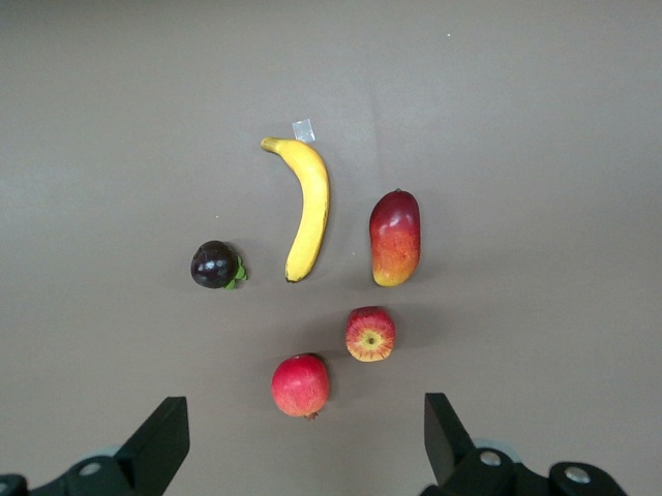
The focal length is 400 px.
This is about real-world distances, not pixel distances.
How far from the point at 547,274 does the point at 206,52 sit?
0.533 m

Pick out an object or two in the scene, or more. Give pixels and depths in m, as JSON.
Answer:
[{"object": "apple", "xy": [370, 335], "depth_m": 0.497}, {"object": "fruit", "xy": [300, 386], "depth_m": 0.510}, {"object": "banana", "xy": [314, 206], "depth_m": 0.500}]

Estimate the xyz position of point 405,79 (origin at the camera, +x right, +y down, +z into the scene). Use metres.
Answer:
(0.091, -0.219, 0.504)

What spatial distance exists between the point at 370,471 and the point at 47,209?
1.979 ft

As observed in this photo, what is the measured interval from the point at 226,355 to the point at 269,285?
125 mm

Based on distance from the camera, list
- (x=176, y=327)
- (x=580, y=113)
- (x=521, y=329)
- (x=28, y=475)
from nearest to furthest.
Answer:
1. (x=580, y=113)
2. (x=521, y=329)
3. (x=176, y=327)
4. (x=28, y=475)

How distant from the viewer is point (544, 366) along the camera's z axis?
548mm

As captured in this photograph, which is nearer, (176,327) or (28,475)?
(176,327)

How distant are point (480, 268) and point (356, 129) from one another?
245 millimetres

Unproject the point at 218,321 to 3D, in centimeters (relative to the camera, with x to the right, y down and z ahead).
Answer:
(-16.5, 9.9, 57.2)

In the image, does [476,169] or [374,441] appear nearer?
[476,169]

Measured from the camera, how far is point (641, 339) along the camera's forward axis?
20.97 inches

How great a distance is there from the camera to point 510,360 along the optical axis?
55.0 cm

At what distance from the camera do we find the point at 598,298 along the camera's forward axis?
0.528m

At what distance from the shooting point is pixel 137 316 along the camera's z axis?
579 millimetres

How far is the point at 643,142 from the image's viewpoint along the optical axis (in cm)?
49.5

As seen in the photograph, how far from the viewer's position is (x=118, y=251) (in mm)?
565

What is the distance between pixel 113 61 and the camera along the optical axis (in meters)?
0.524
